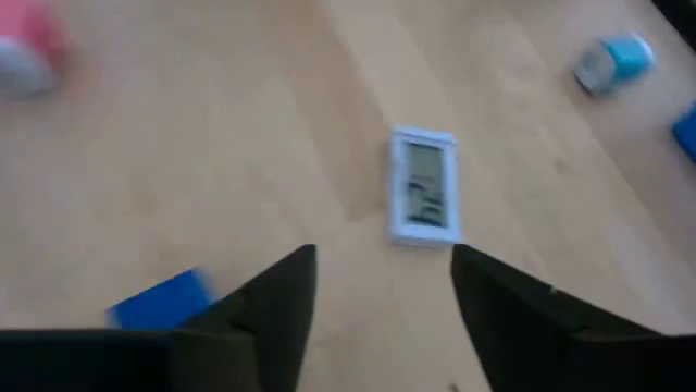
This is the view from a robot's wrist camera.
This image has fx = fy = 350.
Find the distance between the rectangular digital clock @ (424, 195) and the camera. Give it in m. 0.182 m
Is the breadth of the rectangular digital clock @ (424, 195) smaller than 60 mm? Yes
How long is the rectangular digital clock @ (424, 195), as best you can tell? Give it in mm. 63 mm
